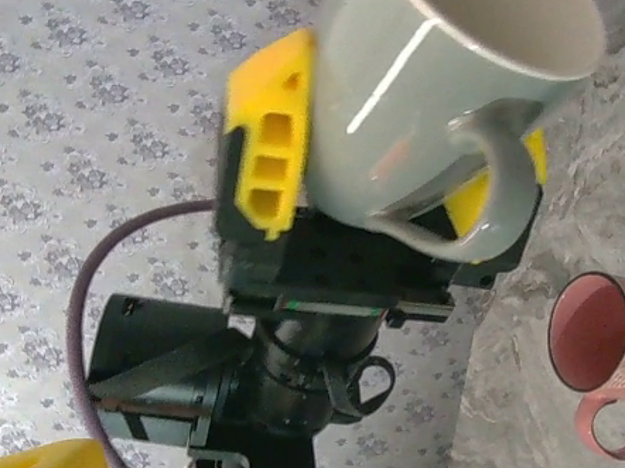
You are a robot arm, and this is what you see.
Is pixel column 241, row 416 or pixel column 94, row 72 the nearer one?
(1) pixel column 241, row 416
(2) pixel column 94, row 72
(1)
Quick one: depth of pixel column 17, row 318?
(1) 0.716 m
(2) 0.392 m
(1)
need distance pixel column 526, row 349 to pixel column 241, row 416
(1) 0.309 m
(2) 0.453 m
(2)
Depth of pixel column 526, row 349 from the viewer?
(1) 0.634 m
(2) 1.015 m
(1)
